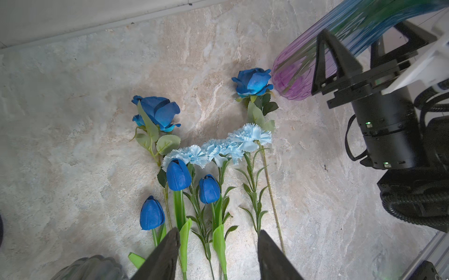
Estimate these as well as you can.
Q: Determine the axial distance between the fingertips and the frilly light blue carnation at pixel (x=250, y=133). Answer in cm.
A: Roughly 17.3cm
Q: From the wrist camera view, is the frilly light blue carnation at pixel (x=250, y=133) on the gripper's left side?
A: No
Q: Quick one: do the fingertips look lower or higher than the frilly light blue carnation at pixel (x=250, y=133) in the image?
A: Lower
